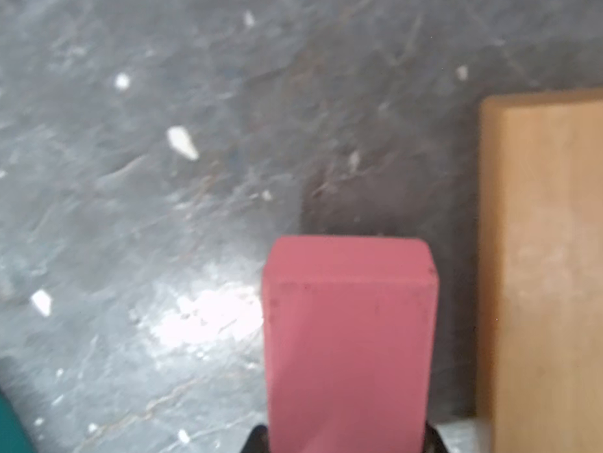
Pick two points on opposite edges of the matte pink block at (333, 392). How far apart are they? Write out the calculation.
Actual size ≈ 2.8 cm
Edges: (268, 390), (426, 397)
Size in the image = sqrt((426 - 268)^2 + (397 - 390)^2) = 158 px
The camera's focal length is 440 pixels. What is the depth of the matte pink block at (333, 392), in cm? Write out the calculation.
Distance from the camera = focal length * actual size / size in the image = 440 * 2.8 / 158 = 7.8 cm
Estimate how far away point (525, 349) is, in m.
0.08
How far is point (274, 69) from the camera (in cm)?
8.0
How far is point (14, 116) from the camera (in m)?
0.09
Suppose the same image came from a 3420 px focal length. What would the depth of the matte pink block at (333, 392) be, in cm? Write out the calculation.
Distance from the camera = focal length * actual size / size in the image = 3420 * 2.8 / 158 = 60.6 cm
